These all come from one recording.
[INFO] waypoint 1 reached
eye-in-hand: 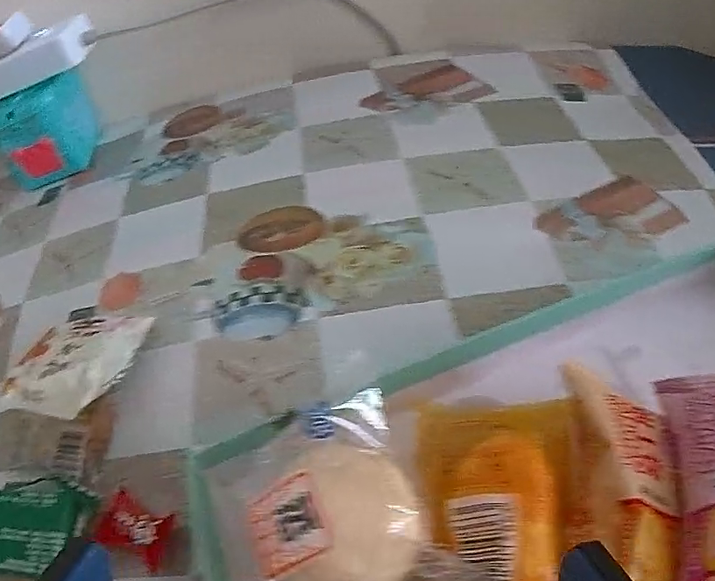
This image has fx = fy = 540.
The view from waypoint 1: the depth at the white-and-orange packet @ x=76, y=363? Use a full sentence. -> Relative to the camera, the white-and-orange packet @ x=76, y=363 sits at a depth of 22.3cm.
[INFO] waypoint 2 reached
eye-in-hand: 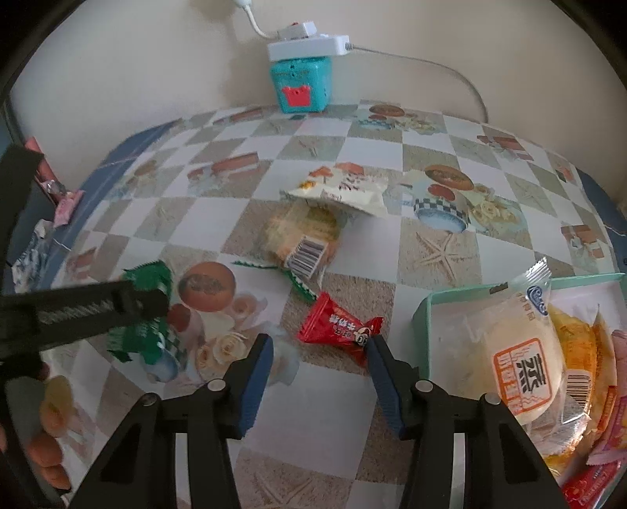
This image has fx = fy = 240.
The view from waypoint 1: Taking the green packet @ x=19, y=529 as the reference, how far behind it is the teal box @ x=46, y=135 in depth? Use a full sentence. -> The difference in camera distance, the teal box @ x=46, y=135 minus the green packet @ x=19, y=529, is 18.2cm.
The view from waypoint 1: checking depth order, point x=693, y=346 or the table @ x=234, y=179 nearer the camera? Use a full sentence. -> Of point x=693, y=346 and the table @ x=234, y=179, the shallower in depth is point x=693, y=346.
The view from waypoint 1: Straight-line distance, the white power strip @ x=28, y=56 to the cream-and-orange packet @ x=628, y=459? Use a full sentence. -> The distance of the white power strip @ x=28, y=56 from the cream-and-orange packet @ x=628, y=459 is about 44.7cm.
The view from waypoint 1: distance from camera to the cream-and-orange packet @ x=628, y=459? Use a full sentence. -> The picture puts the cream-and-orange packet @ x=628, y=459 at a depth of 16.1cm.
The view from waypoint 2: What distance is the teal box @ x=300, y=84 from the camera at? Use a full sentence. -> Relative to the camera, the teal box @ x=300, y=84 sits at a depth of 25.8cm.
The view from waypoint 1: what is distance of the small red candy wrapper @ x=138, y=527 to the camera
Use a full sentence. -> From where the picture was taken, the small red candy wrapper @ x=138, y=527 is about 19.4cm away.
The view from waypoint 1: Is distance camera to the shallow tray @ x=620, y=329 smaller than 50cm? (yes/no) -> Yes
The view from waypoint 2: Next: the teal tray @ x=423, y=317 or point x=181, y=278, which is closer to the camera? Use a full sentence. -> Comparing how far the teal tray @ x=423, y=317 and point x=181, y=278 are from the camera, the nearer is the teal tray @ x=423, y=317.
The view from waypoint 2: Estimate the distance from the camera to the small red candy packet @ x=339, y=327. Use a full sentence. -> Judging by eye, the small red candy packet @ x=339, y=327 is 12.1cm from the camera.
